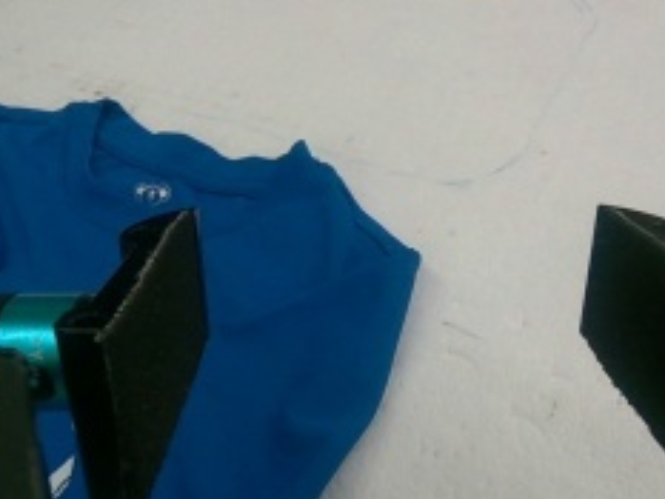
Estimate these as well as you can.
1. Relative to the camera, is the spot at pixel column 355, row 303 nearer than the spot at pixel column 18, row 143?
Yep.
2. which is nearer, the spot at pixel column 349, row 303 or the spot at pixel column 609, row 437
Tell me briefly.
The spot at pixel column 609, row 437 is closer to the camera.
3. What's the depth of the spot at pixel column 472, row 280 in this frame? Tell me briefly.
Roughly 227 millimetres.
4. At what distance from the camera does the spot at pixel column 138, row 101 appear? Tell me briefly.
It's about 338 millimetres away.
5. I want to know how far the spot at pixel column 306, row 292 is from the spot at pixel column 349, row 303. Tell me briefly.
Best guess: 17 millimetres.
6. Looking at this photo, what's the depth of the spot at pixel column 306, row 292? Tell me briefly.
224 millimetres, roughly.
